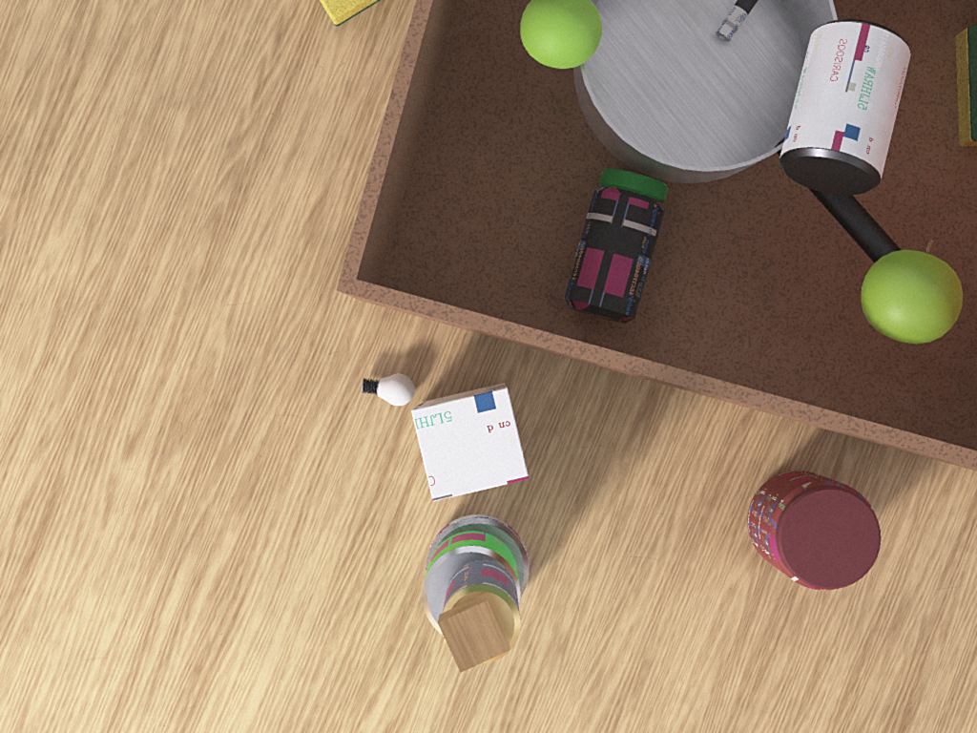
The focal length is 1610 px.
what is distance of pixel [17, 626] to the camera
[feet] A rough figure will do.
4 ft
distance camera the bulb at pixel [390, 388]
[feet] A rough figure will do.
4 ft
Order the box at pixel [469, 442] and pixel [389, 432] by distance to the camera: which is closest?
the box at pixel [469, 442]
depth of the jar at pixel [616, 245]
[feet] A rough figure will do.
4 ft
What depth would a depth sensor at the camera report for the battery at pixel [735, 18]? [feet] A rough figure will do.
4 ft
